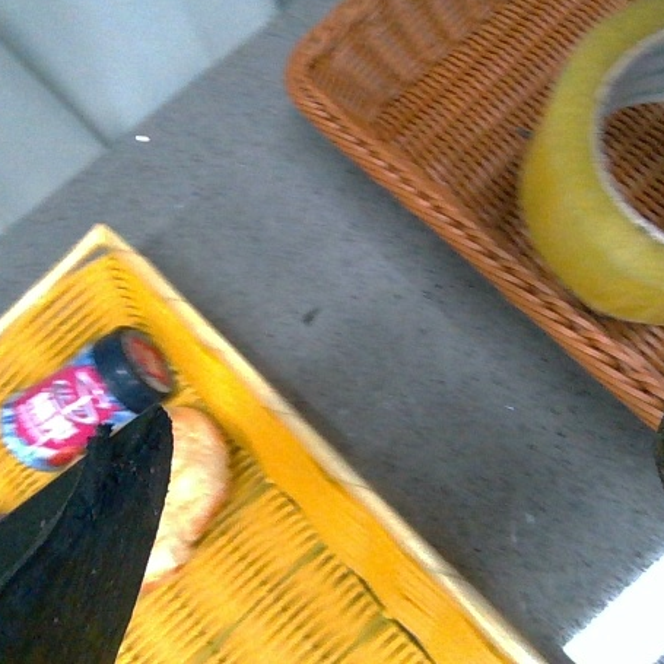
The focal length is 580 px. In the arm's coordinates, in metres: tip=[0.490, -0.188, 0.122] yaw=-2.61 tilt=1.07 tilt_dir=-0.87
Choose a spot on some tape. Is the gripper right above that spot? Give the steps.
Tape: at (618, 241)
Going straight down, the gripper lands at: (493, 571)
Offset right in the image: about 0.060 m
Offset up in the image: about 0.091 m
Image right, in the arm's axes = (cos(yaw), sin(yaw)) = (cos(-2.61), sin(-2.61)) = (-0.862, -0.507)
Image up, in the arm's axes = (-sin(yaw), cos(yaw)) = (0.507, -0.862)
Move = offset right * image right + offset up * image up = 0.060 * (-0.862, -0.507) + 0.091 * (0.507, -0.862) = (-0.006, -0.109) m
Target = tip + move = (0.490, -0.188) + (-0.006, -0.109) = (0.484, -0.297) m
Distance to move = sqrt((-0.006)^2 + (-0.109)^2) = 0.109 m
Lined up (within 0.02 m)? 0.109 >= 0.02, so no
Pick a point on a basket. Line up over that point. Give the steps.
Basket: at (439, 94)
Going straight down, the gripper lands at: (493, 571)
Offset right in the image: about 0.001 m
Offset up in the image: about 0.265 m
Image right, in the arm's axes = (cos(yaw), sin(yaw)) = (cos(-2.61), sin(-2.61)) = (-0.862, -0.507)
Image up, in the arm's axes = (-sin(yaw), cos(yaw)) = (0.507, -0.862)
Move = offset right * image right + offset up * image up = 0.001 * (-0.862, -0.507) + 0.265 * (0.507, -0.862) = (0.133, -0.229) m
Target = tip + move = (0.490, -0.188) + (0.133, -0.229) = (0.623, -0.417) m
Distance to move = sqrt(0.133^2 + (-0.229)^2) = 0.265 m
Lined up to begin with (within 0.02 m)? 0.265 >= 0.02, so no
